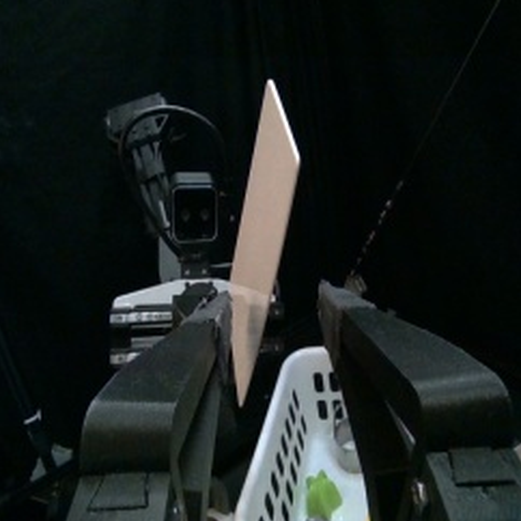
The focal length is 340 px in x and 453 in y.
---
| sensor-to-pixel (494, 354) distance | 56 cm. |
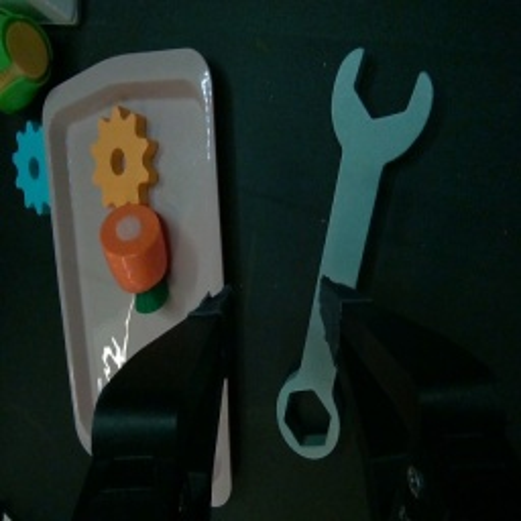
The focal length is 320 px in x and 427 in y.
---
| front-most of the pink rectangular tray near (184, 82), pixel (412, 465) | Pixel (412, 465). |
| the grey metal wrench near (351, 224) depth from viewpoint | 14 cm. |
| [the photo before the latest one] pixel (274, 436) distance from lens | 42 cm. |
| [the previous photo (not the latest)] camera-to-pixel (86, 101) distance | 63 cm. |
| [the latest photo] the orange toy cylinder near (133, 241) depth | 18 cm. |
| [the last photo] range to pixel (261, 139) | 16 cm. |
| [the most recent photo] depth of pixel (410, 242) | 14 cm. |
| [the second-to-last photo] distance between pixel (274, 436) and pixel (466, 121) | 47 cm. |
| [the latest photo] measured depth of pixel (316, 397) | 17 cm. |
